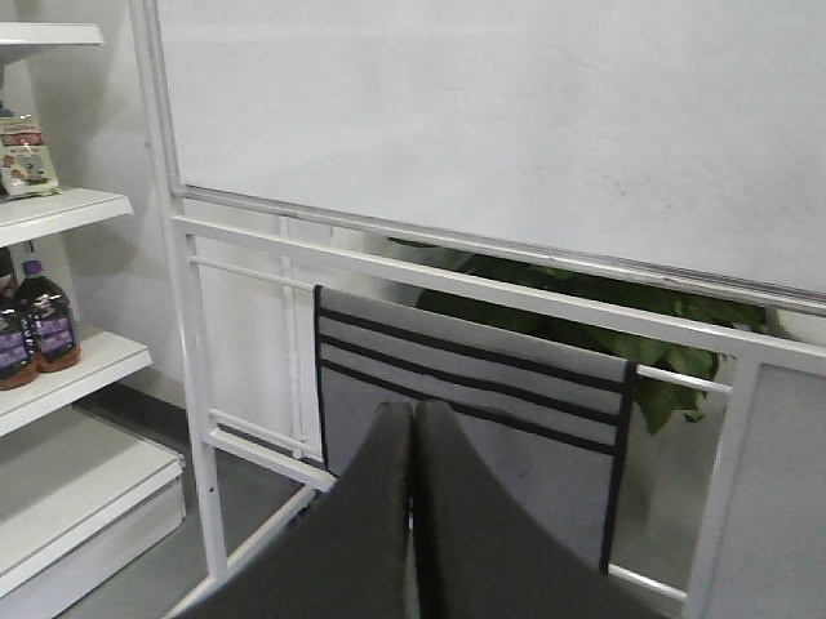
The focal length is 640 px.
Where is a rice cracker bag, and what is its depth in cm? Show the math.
Location: (27, 173)
Opposite edges: (24, 116), (30, 194)
Span in pixels = sqrt((30 - 24)^2 + (194 - 116)^2) = 78 px
Real span: about 15.0 cm
Depth = focal length * real span / span in pixels = 640 * 15.0 / 78 = 123.1 cm
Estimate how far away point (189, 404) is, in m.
1.03
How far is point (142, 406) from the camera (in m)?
1.70
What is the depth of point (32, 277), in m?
1.15
